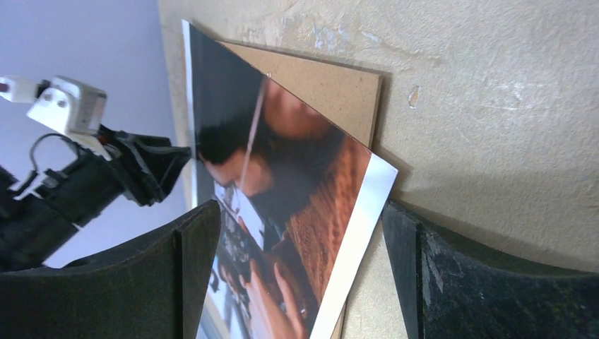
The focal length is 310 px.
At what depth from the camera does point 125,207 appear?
50.6cm

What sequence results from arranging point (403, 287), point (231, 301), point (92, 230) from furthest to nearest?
1. point (92, 230)
2. point (231, 301)
3. point (403, 287)

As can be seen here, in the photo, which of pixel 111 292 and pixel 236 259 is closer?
pixel 111 292

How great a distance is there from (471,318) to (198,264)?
0.092 meters

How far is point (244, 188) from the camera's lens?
0.284 meters

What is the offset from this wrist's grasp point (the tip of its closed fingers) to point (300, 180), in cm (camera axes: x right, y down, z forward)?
(-0.1, -1.1, 5.3)

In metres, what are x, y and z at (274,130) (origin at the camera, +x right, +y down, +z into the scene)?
(-0.022, -0.031, 0.216)

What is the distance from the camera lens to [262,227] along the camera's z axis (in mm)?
271

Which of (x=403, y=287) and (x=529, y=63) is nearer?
(x=529, y=63)

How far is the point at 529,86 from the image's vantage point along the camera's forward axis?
0.092 metres

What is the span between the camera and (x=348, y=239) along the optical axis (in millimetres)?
172

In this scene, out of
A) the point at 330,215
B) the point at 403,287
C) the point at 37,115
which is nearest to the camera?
the point at 403,287

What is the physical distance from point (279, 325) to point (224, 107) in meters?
0.210

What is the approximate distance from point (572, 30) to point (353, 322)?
177 mm

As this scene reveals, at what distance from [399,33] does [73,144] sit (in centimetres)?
33.1

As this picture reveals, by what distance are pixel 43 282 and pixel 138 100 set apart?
481mm

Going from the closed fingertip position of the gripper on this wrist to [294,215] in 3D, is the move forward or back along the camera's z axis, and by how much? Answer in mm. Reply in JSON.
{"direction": "forward", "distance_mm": 69}

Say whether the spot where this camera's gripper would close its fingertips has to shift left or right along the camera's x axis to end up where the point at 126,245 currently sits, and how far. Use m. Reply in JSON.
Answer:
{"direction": "left", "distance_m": 0.052}

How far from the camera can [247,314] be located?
0.361m

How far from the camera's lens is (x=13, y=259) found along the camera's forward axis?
28.2 centimetres

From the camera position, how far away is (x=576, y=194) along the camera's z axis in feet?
0.289

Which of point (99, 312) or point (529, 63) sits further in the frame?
point (529, 63)

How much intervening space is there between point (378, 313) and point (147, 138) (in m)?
0.324

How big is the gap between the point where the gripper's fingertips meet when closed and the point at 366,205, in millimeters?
33

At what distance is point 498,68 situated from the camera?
0.097 meters

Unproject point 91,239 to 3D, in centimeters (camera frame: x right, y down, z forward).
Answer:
(-34.8, 10.6, 49.3)

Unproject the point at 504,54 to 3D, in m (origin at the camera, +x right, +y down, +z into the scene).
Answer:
(0.063, -0.038, 0.095)
